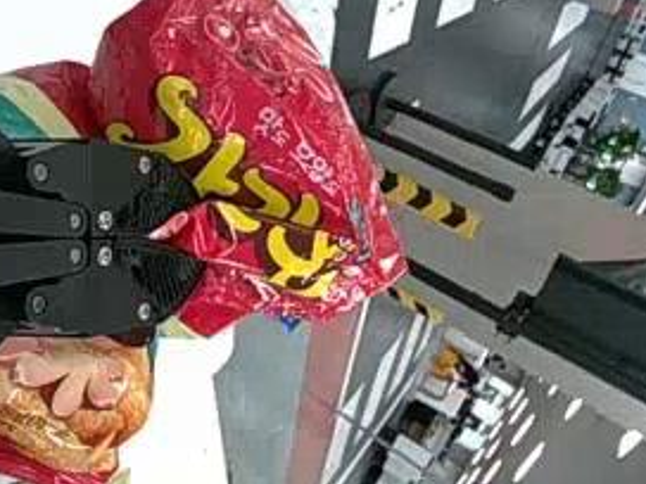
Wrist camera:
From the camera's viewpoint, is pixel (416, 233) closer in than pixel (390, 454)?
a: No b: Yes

b

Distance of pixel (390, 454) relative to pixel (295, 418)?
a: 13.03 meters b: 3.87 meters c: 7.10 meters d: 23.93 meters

c

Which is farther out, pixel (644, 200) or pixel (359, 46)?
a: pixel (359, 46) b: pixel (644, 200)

b

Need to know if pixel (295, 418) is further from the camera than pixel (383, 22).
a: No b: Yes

b

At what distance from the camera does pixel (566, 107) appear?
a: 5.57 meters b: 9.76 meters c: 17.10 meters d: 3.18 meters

b

